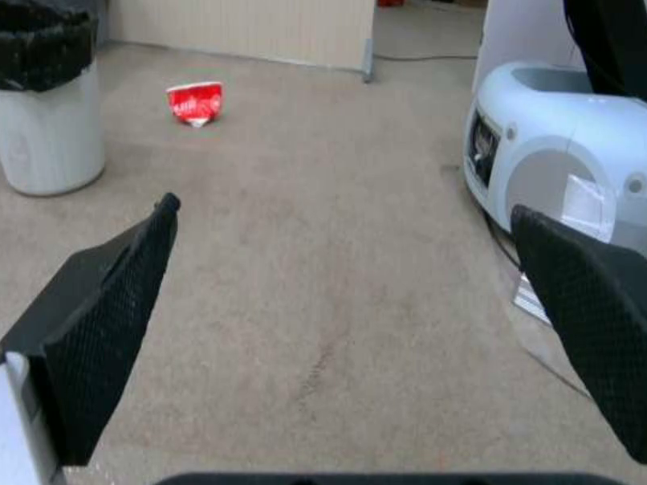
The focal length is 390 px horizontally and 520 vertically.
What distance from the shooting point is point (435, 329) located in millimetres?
616

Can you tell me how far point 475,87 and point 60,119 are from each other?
58.26 inches

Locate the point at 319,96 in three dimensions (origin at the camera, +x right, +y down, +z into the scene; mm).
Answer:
(-16, -393, 1410)

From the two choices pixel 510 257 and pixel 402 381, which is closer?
pixel 402 381

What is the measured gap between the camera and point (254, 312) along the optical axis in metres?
0.610

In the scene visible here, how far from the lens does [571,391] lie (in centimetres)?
55.4

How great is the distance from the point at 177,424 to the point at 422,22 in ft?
9.691

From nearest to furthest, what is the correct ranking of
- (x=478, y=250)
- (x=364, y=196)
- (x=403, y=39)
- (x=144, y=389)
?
(x=144, y=389) < (x=478, y=250) < (x=364, y=196) < (x=403, y=39)

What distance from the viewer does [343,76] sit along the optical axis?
1636 mm

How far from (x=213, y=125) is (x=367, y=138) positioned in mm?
454

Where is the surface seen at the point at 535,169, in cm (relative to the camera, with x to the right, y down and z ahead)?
(38.9, -10.1, 72.4)

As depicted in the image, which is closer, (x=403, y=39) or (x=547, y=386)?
(x=547, y=386)

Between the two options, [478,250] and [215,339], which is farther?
[478,250]

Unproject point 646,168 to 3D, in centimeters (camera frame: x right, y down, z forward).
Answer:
(51.6, -8.9, 62.9)

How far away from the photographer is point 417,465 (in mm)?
458

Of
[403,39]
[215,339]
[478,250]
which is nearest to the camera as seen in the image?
[215,339]

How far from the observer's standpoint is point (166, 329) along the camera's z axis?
57.0 cm

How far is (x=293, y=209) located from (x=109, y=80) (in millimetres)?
948

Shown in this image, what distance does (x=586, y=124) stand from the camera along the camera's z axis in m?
0.675

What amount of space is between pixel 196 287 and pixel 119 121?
684mm

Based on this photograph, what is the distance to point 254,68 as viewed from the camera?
1.604 meters

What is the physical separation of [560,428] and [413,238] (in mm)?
366

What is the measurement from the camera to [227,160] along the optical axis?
0.983 metres
